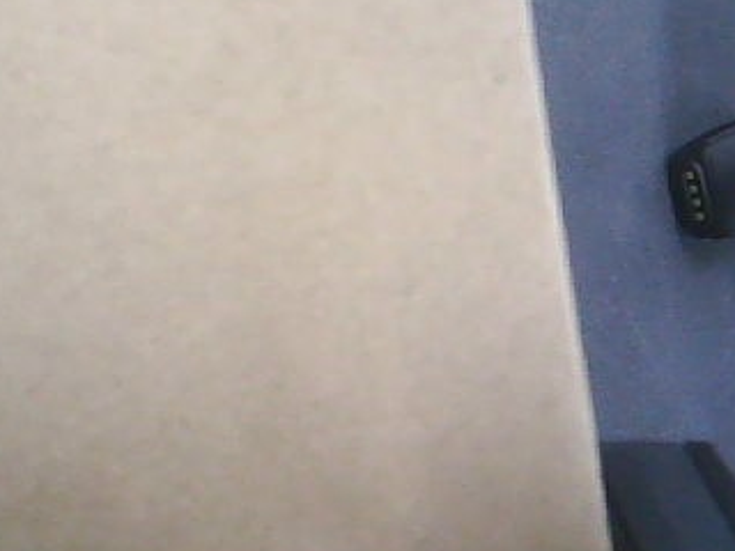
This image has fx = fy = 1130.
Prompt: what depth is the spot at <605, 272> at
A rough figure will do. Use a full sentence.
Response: Looking through the camera, the spot at <605, 272> is about 0.45 metres away.

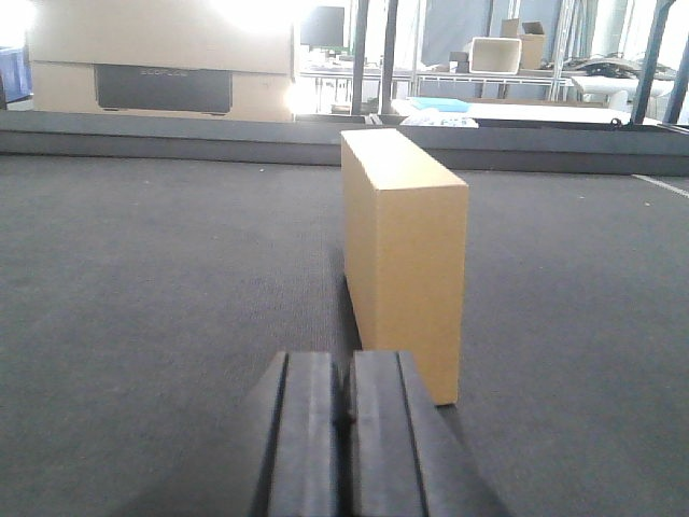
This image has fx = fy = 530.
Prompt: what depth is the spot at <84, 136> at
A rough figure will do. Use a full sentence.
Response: Looking through the camera, the spot at <84, 136> is about 0.95 metres away.

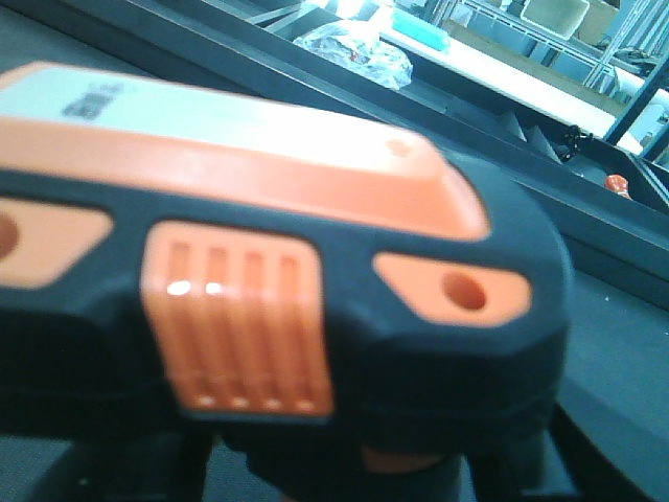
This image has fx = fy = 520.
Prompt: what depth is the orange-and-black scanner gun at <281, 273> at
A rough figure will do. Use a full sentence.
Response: Looking through the camera, the orange-and-black scanner gun at <281, 273> is about 0.06 metres away.

